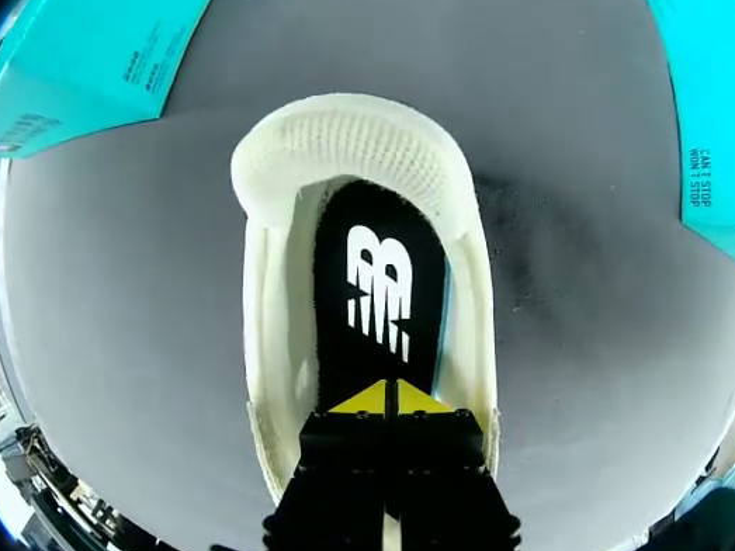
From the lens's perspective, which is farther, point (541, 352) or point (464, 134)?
point (541, 352)

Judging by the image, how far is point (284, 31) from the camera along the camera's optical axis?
13.6cm

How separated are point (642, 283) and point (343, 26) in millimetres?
278

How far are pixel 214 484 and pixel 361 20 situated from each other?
0.40 m

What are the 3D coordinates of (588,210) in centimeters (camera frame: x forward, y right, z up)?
(14.6, 13.9, 4.2)

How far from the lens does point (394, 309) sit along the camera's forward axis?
0.12m

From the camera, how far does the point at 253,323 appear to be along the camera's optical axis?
0.09 metres

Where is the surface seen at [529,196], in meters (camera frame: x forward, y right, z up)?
(0.148, 0.092, 0.046)

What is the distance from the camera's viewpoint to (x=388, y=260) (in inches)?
4.45

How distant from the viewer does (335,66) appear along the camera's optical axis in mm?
140

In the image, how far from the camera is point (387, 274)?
0.11m

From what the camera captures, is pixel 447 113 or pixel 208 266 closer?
pixel 447 113

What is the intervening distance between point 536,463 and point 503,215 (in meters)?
0.21

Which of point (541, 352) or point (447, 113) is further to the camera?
point (541, 352)

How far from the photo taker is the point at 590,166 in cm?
14.1

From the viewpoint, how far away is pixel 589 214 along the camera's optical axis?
0.15 meters

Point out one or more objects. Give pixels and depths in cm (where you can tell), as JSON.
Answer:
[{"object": "black insole", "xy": [375, 287], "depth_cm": 11.6}, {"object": "shoe", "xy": [354, 138]}]

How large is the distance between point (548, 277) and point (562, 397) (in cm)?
9.8
